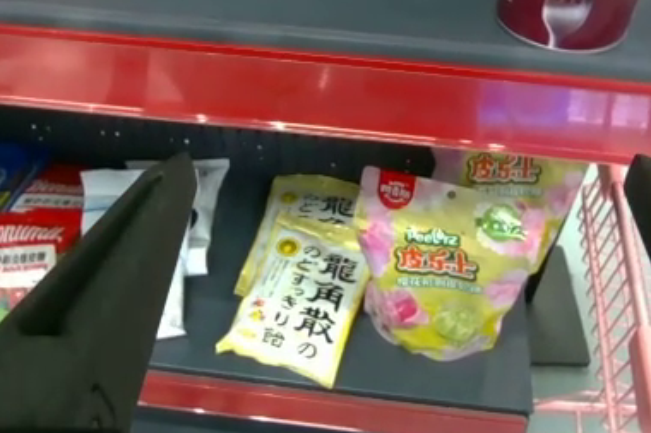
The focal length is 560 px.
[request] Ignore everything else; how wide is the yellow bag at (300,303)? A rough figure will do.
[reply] 12cm
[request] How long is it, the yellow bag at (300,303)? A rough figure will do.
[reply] 18cm
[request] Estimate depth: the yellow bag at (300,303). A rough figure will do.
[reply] 62cm
